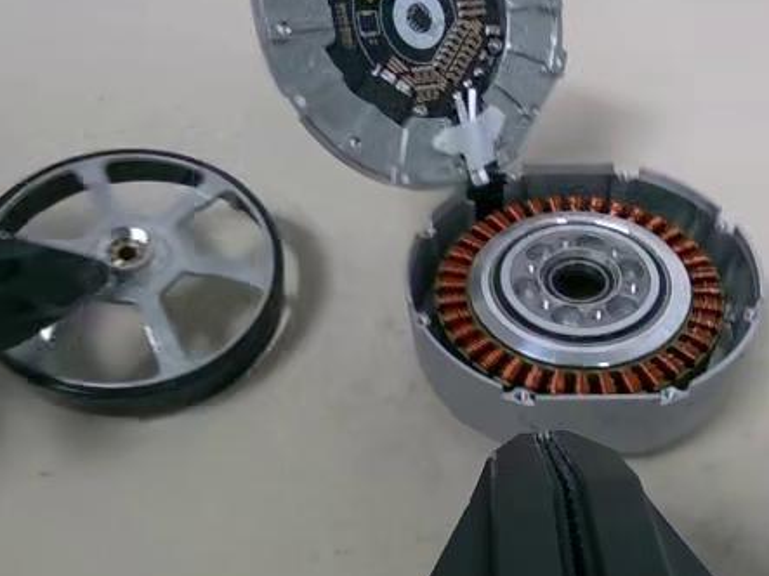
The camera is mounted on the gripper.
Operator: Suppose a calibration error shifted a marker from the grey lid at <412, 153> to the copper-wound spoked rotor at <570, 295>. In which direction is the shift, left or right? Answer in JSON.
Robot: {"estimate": "right"}
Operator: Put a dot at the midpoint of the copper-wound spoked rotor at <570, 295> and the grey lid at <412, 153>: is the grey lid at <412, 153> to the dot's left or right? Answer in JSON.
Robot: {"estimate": "left"}
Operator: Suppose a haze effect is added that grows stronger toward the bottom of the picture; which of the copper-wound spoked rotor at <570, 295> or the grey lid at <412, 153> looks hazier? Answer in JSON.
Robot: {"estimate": "the copper-wound spoked rotor"}
